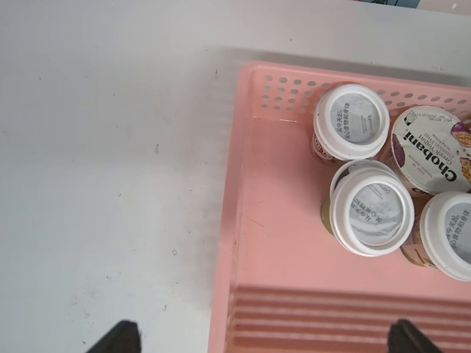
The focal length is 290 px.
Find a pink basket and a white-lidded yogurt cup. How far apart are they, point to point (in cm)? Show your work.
Pink basket: at (308, 304), depth: about 28.6 cm
White-lidded yogurt cup: at (350, 119), depth: about 28.0 cm
Offset in the image plane: about 17.6 cm
Depth offset = 28.6 - 28.0 = 0.6 cm
Total distance = sqrt(offset in the image plane^2 + depth offset^2) = sqrt(17.6^2 + 0.6^2) = 17.6 cm
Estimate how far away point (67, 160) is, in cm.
31.4
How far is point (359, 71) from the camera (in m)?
0.389
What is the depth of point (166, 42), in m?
0.376
